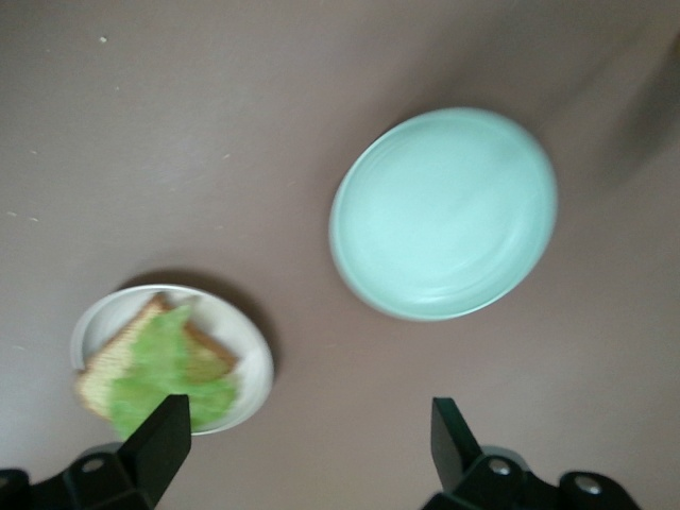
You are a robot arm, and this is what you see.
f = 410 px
the plate at (444, 209) or the bread closer to end-of-arm tool: the plate
